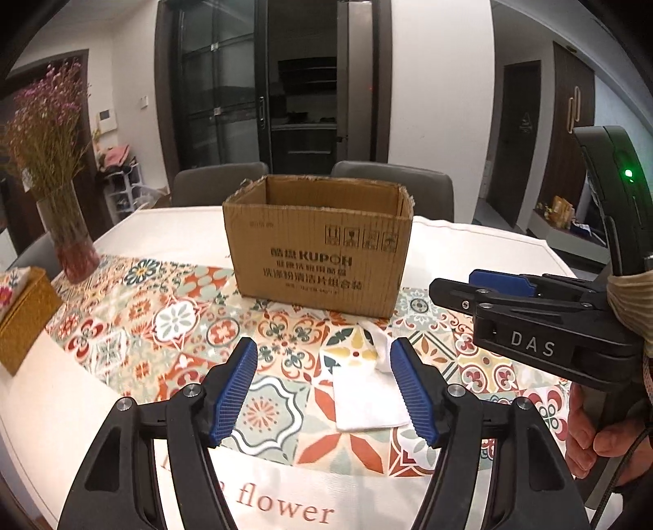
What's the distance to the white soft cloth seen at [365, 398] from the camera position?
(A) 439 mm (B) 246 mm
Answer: (B) 246 mm
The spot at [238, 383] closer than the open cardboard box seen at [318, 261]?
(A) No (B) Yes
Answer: (B) Yes
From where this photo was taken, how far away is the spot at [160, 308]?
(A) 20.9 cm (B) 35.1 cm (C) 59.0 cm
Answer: (B) 35.1 cm
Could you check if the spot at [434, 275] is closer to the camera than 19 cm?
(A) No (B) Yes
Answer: (A) No
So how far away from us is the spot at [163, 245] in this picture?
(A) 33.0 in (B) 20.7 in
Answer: (B) 20.7 in
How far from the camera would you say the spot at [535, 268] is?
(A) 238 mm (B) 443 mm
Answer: (B) 443 mm
